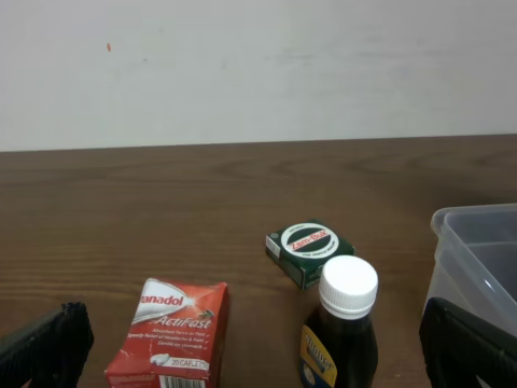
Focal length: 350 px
**Question:** Is the white cap's width under 40 millimeters? (yes/no)
**Answer:** Yes.

**Question:** Which one is closer up, the small green box or the bottle?
**Answer:** The bottle.

**Question:** Could you work out the distance between the small green box at x=303, y=246 and the white cap at x=348, y=285?
**Answer:** About 159 millimeters.

